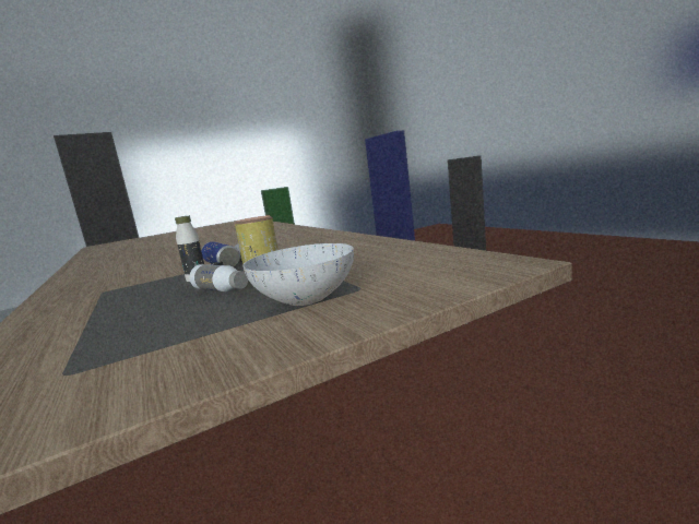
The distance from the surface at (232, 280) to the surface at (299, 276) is 8 inches.
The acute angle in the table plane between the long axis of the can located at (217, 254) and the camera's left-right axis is 55°.
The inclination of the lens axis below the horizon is 13°.
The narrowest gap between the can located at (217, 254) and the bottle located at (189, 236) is 1 inch.
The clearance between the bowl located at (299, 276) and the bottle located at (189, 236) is 10 inches.
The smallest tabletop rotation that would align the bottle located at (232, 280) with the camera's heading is 53°.
